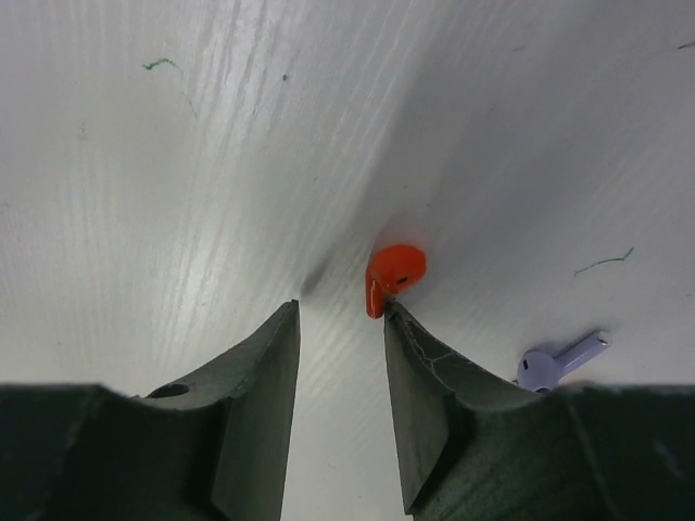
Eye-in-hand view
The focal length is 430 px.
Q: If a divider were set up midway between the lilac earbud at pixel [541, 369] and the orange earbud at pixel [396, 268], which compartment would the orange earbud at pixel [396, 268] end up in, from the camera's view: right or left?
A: left
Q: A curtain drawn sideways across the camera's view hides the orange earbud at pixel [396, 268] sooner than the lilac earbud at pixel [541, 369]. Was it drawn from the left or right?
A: left
